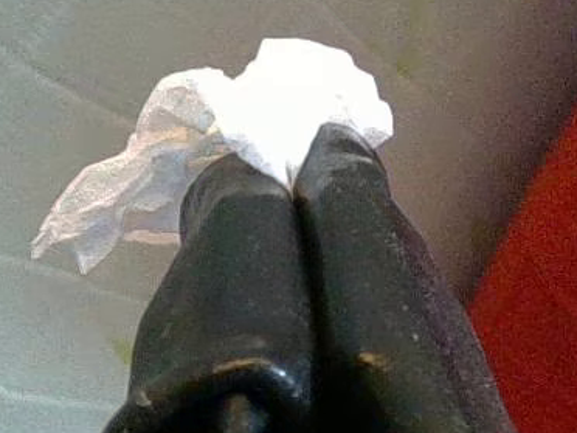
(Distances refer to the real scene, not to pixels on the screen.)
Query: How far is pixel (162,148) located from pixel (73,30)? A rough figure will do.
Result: Looks like 0.19 m.
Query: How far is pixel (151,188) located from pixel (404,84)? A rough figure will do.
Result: Looks like 0.28 m.
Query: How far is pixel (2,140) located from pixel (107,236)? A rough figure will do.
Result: Looks like 0.20 m.
